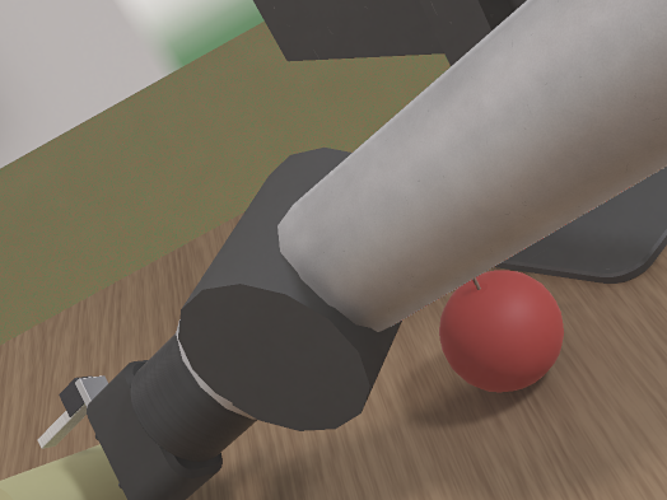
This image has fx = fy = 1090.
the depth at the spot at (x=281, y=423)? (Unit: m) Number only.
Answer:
0.587
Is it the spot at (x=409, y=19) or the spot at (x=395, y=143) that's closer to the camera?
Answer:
spot at (x=395, y=143)
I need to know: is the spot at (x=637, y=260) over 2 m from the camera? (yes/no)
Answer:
no
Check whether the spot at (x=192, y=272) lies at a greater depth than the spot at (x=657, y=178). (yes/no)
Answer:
yes
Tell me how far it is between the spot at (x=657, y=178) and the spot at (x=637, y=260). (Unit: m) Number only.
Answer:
0.096
